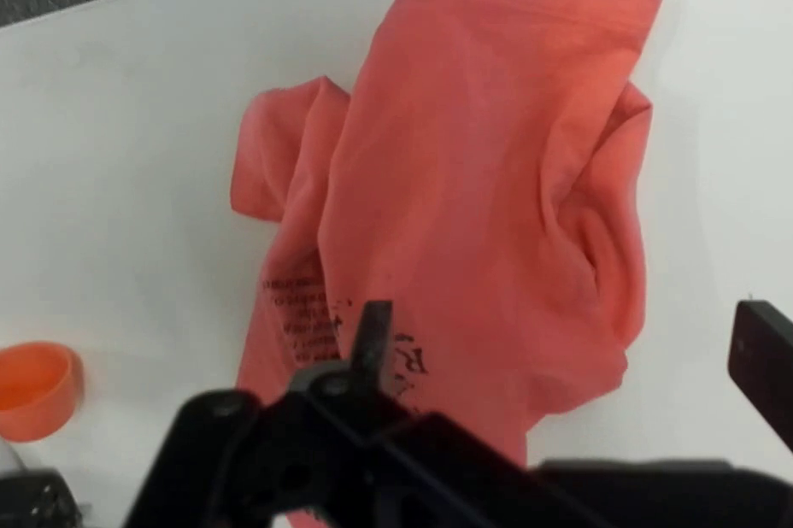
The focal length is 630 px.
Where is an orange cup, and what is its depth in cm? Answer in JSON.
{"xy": [23, 385], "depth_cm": 40.5}
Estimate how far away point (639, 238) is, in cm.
32.1
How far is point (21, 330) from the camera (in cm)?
42.1
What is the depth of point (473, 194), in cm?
30.4
